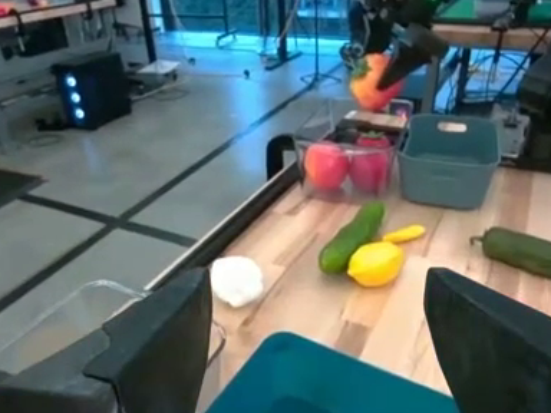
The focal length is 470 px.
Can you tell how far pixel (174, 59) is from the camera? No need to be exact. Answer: 5.2m
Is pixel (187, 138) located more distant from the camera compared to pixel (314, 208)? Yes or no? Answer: Yes
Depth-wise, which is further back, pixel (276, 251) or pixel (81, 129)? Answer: Pixel (81, 129)
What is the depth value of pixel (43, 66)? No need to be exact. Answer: 3.3m
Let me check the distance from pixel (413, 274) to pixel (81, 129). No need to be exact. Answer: 3.5m
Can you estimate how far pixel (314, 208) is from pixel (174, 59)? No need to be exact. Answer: 4.9m
